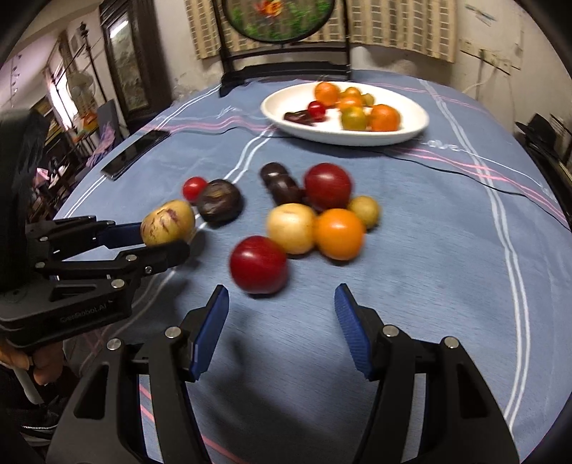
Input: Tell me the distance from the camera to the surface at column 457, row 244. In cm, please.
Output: 14.4 cm
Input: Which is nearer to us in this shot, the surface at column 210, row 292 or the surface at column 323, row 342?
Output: The surface at column 323, row 342
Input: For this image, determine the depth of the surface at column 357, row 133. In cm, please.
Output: 20.4 cm
